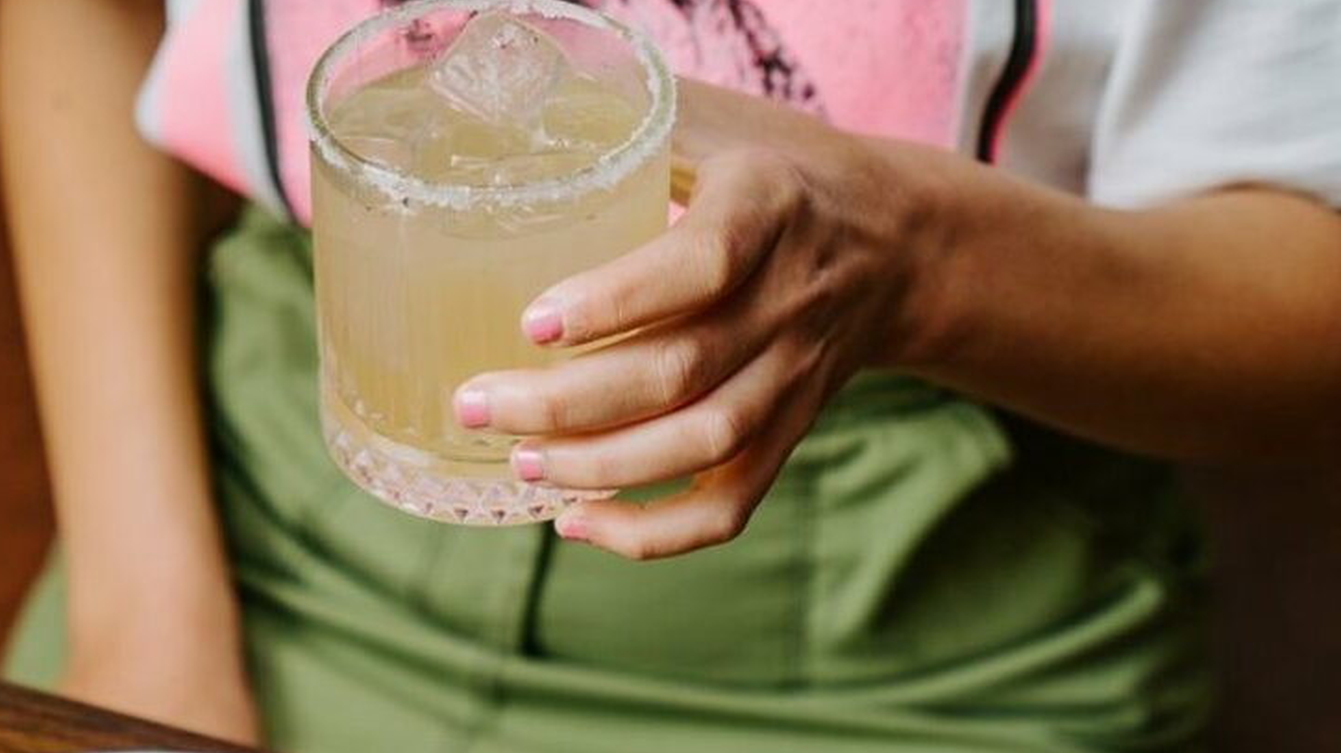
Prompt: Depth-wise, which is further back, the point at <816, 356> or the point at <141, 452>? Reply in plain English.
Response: That's the point at <141, 452>.

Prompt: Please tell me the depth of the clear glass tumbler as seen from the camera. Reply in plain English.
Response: It's roughly 664 millimetres from the lens.

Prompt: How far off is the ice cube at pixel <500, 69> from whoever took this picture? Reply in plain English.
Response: The ice cube at pixel <500, 69> sits about 695 millimetres away.

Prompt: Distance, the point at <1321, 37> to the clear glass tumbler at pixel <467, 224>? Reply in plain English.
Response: Straight line: 265 millimetres.

